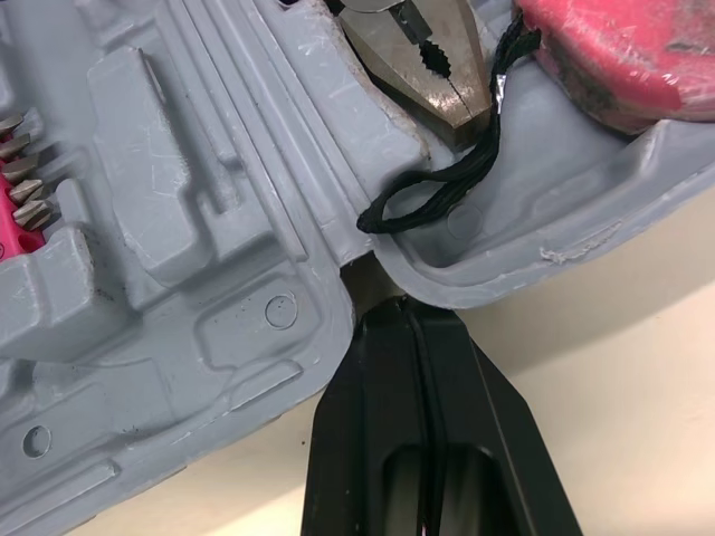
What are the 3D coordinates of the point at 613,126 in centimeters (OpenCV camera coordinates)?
(5.2, -2.9, 8.9)

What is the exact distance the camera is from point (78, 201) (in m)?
0.114

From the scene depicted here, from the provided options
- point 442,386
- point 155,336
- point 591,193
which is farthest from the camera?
point 155,336

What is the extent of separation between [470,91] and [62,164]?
0.111 metres

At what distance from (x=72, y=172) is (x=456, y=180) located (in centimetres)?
10.5

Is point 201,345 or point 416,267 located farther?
point 201,345

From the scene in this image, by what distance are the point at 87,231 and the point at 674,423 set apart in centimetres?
15.0

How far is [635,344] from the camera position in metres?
0.110

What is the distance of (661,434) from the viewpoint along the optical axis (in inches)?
4.10

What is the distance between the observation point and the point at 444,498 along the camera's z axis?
0.060 metres

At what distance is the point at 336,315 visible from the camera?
8.5cm

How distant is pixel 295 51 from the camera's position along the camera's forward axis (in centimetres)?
9.7

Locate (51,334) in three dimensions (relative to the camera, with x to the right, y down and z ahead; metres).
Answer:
(-0.072, 0.015, 0.102)

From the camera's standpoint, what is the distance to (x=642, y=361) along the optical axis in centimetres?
10.9

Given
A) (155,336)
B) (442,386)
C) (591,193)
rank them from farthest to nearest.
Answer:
(155,336) > (591,193) > (442,386)

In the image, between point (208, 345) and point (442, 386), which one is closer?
point (442, 386)

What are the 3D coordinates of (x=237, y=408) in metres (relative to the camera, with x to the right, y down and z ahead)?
(-0.025, 0.029, 0.091)

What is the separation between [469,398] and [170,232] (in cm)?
7.5

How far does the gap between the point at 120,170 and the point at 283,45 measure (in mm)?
50

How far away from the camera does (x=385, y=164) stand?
0.280 feet

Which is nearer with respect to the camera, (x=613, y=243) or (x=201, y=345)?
(x=613, y=243)

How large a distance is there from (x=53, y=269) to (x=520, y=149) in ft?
0.363

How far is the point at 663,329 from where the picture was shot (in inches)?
4.30
